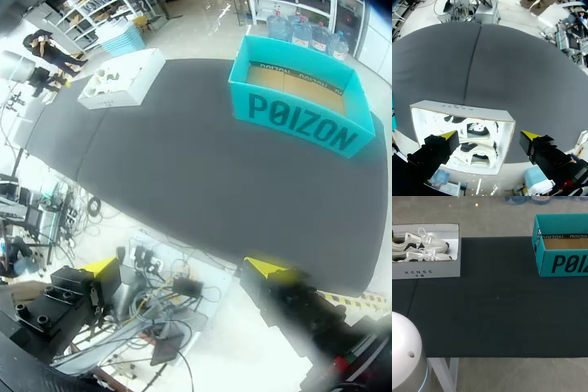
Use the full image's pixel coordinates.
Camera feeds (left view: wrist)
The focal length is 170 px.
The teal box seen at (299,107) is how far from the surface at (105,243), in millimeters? 1672 millimetres
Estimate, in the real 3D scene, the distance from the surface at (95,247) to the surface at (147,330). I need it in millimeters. 957 millimetres
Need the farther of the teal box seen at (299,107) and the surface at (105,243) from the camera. the surface at (105,243)
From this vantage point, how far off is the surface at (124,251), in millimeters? 1318 millimetres
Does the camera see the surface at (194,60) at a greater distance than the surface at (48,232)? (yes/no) no
